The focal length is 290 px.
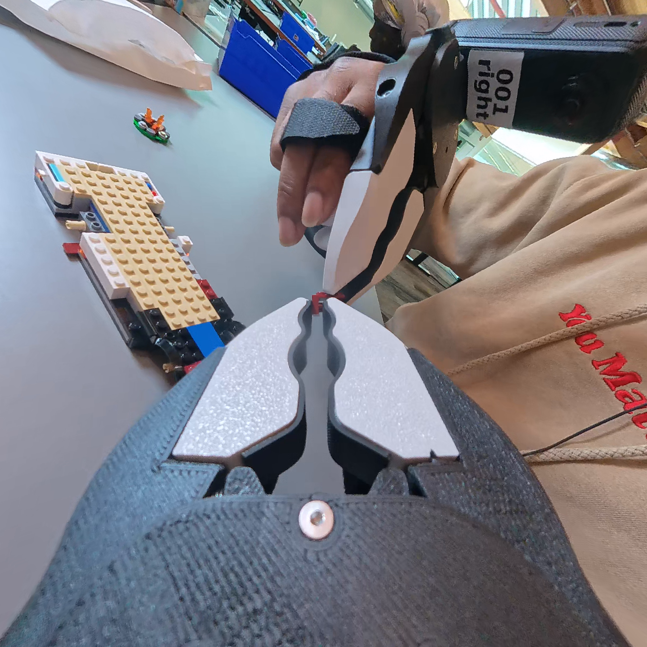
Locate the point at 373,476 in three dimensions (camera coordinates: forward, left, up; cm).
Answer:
(7.1, -1.2, -3.7)

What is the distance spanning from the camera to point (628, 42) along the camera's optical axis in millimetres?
116

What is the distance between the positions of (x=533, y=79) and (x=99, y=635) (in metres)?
0.235

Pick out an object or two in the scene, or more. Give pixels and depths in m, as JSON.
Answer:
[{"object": "grey table", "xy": [28, 387], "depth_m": 0.122}]

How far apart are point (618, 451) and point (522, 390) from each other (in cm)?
6.1

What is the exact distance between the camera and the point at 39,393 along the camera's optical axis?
0.124m

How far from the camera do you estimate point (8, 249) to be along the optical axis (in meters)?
0.148

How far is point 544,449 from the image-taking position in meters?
0.194

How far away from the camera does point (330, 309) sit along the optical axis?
0.116 metres

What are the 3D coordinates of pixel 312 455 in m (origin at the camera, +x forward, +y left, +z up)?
(0.194, 0.007, -0.088)

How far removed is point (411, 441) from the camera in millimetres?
68

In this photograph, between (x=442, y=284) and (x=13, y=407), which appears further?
(x=442, y=284)

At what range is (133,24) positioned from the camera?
0.311 metres

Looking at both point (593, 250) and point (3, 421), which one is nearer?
point (3, 421)

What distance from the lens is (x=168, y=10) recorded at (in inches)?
29.19

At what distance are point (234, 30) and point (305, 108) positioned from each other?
0.745m

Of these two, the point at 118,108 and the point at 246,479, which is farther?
the point at 118,108

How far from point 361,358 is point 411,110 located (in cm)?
12.2
